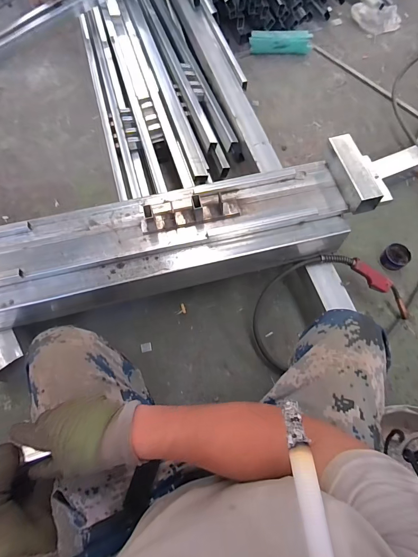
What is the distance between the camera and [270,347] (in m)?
0.957

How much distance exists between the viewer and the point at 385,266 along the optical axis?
1032 millimetres

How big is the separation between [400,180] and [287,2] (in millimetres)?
925

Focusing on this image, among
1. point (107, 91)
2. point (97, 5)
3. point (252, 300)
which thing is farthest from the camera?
point (97, 5)

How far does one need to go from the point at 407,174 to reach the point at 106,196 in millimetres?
1120

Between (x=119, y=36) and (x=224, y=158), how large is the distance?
0.744 metres

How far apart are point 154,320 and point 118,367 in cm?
41.6

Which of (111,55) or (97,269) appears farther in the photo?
(111,55)

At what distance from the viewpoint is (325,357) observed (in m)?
0.562

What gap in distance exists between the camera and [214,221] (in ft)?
2.597

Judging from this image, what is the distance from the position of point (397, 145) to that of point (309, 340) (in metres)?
1.013

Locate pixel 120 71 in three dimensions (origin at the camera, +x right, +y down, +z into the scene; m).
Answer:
(-0.350, -0.821, 1.264)

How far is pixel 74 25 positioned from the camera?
1.465 metres

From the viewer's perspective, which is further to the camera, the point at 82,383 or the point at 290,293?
the point at 290,293

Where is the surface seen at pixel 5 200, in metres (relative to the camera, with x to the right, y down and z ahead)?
(-0.746, -0.286, 1.170)

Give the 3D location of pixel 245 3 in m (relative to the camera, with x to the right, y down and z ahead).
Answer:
(0.153, -1.161, 1.348)

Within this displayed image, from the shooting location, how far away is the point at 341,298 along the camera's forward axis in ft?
2.821

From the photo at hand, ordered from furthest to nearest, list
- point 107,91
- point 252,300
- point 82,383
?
point 107,91 → point 252,300 → point 82,383

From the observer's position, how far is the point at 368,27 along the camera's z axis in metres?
1.483

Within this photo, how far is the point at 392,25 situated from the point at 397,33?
41 millimetres

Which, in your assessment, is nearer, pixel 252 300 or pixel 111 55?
pixel 252 300

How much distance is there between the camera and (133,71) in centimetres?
124.2

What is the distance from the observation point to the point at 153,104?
1142mm
